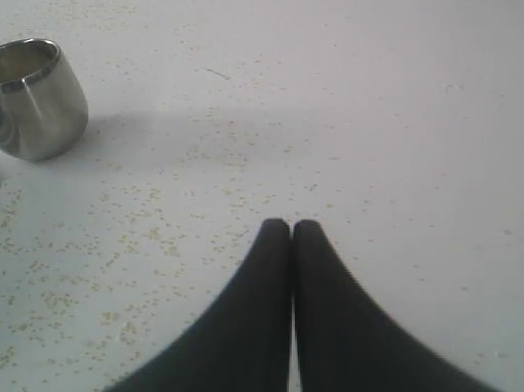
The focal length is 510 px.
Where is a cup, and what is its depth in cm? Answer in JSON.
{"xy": [28, 98], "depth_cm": 36.1}
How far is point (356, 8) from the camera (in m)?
0.600
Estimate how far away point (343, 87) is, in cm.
47.5
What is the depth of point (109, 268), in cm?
32.8
